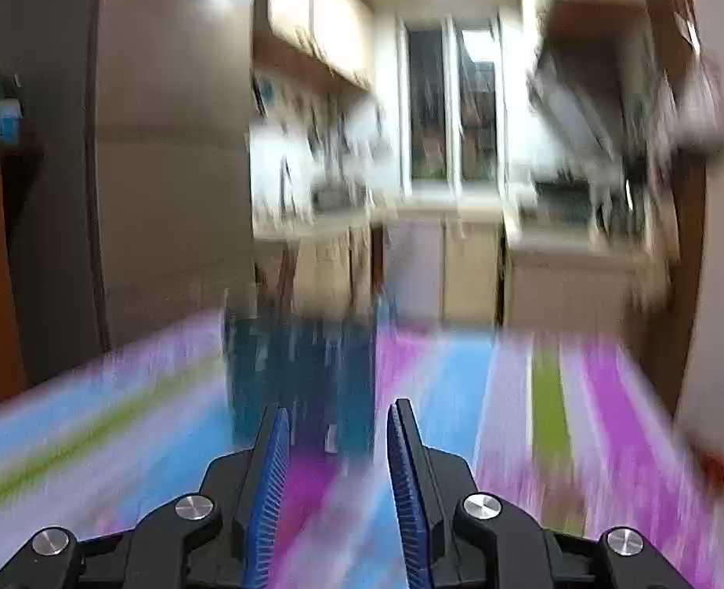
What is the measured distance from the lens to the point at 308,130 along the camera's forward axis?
124.43 inches

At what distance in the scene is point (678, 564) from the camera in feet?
0.828

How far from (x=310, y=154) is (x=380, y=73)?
0.851m

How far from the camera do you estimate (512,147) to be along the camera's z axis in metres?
3.245

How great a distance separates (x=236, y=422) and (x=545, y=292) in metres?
1.317

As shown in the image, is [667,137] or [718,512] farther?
[667,137]

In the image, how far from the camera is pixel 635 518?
315 mm

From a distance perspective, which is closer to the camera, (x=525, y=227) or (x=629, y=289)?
(x=629, y=289)

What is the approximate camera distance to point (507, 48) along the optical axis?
10.115ft

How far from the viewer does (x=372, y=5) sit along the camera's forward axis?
3090mm

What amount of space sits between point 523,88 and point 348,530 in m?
3.431

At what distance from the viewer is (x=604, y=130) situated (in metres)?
1.876

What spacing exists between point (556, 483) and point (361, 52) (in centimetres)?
311.3

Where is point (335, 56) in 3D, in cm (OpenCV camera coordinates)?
(-13.4, -133.6, 248.9)

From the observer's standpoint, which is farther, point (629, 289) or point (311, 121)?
point (311, 121)

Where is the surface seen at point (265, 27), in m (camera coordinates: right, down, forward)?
(-0.399, -1.136, 1.807)

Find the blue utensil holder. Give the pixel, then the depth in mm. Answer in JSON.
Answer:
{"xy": [302, 383], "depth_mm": 413}

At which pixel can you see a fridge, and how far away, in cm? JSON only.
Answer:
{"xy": [150, 132], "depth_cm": 94.5}

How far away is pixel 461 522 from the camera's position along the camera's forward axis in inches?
2.83
